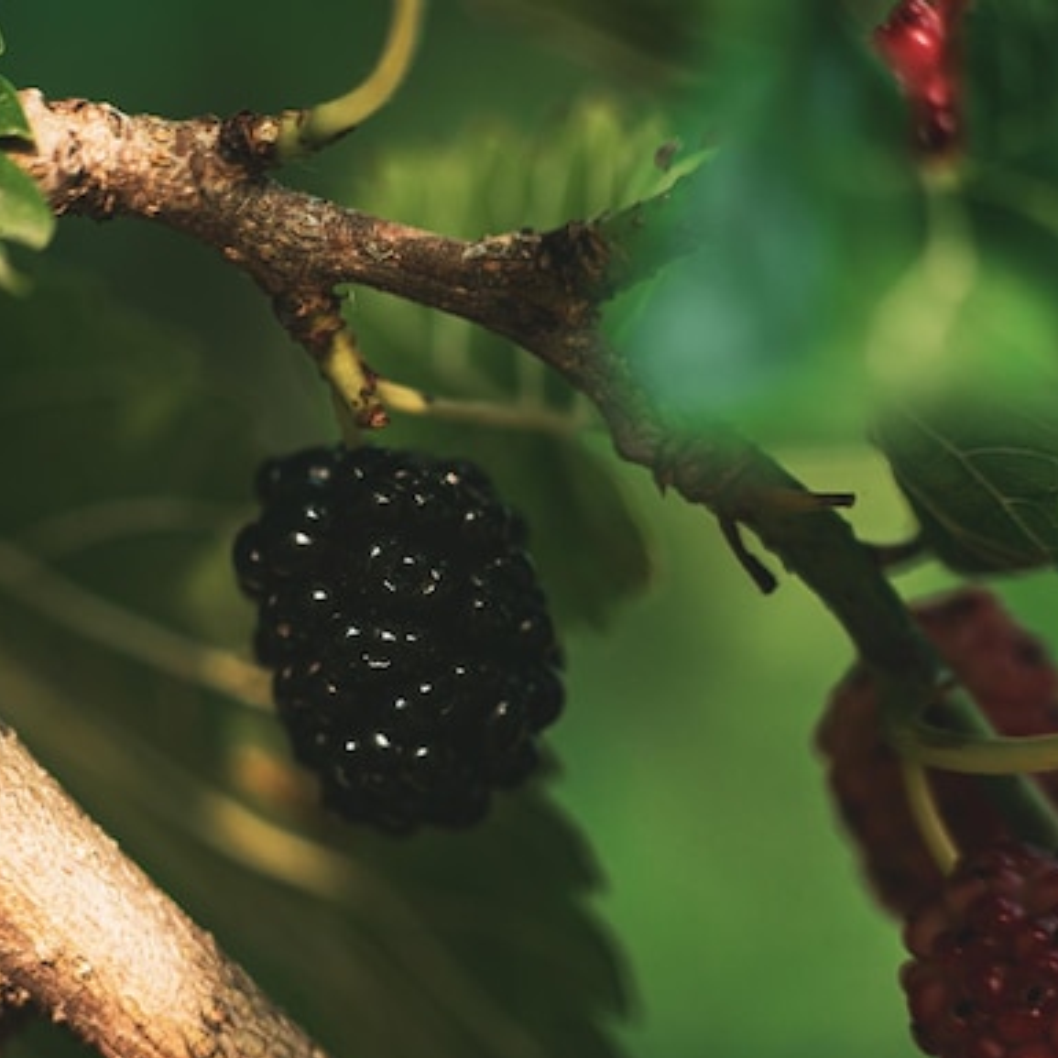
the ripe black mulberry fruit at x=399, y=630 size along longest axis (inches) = 0.9
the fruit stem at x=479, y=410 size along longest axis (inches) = 0.5
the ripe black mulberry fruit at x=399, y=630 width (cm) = 1.6
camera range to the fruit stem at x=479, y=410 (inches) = 7.8
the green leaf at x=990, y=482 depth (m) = 0.182
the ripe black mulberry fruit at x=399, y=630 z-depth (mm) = 188
